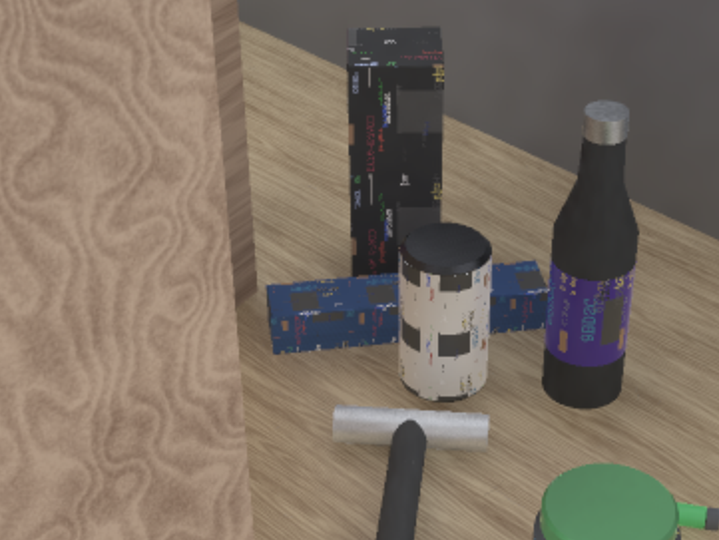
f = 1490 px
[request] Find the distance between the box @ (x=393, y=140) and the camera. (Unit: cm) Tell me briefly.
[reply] About 116.5 cm from the camera.
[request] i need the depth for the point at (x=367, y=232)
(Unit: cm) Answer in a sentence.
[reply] The depth is 121.2 cm.
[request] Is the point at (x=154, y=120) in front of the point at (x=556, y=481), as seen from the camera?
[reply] yep
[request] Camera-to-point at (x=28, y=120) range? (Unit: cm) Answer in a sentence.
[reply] The depth is 46.5 cm.
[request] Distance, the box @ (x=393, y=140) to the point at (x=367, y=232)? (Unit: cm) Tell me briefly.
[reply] 8.6 cm
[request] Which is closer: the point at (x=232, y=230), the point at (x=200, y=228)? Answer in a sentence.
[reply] The point at (x=200, y=228) is in front.
